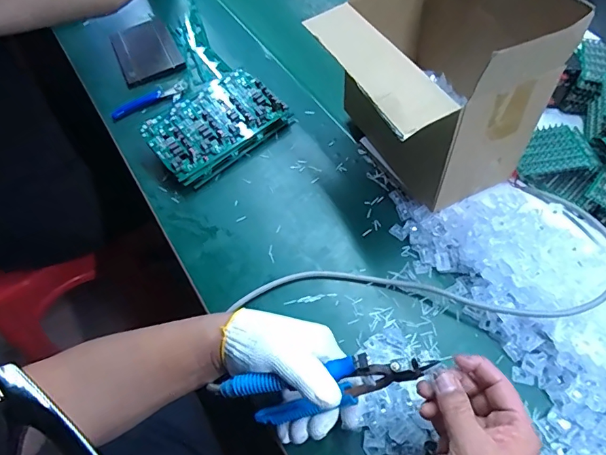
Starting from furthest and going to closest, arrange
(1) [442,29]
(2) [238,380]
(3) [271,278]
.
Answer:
(1) [442,29] → (3) [271,278] → (2) [238,380]

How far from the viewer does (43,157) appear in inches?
30.26

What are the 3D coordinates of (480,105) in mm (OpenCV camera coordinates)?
(172, -118, 438)

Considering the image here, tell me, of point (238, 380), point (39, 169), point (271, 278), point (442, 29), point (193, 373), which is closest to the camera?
point (238, 380)

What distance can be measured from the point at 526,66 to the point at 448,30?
0.685 feet

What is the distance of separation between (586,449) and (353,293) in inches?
10.44

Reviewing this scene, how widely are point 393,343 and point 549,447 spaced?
0.173 metres

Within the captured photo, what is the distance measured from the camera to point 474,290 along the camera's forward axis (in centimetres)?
51.4

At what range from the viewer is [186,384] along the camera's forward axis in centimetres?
44.2

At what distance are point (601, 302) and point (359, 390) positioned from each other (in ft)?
0.861

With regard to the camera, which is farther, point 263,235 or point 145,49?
point 145,49

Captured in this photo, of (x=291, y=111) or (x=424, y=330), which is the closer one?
(x=424, y=330)

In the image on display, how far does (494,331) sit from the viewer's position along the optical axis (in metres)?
0.495

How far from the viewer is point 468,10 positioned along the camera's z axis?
556mm

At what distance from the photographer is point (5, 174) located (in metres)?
0.768

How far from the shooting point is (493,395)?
381mm

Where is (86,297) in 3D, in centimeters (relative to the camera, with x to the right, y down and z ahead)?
(-44.8, 14.6, 93.9)

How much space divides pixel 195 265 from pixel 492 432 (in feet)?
1.171

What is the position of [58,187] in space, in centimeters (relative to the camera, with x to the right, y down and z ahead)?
(-43.7, -7.1, 81.0)

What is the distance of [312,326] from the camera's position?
1.425 feet

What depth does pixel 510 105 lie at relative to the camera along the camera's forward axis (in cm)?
46.4

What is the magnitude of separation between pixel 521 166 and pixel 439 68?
18.0cm
